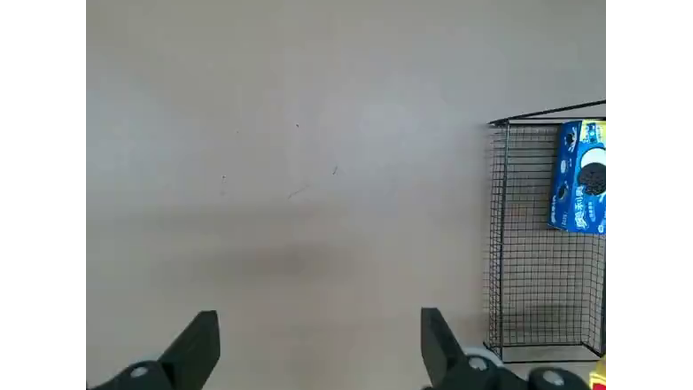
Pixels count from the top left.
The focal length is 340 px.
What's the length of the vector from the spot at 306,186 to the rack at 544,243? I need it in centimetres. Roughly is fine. 43 centimetres
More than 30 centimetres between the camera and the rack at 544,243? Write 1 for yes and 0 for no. 1
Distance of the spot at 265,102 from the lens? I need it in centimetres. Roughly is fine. 57 centimetres
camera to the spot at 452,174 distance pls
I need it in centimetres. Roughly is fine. 59 centimetres
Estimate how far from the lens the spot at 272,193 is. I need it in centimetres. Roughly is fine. 59 centimetres
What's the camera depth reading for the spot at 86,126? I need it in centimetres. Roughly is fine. 58 centimetres
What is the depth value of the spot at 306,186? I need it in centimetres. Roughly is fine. 59 centimetres
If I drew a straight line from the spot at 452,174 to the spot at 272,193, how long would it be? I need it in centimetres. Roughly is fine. 31 centimetres
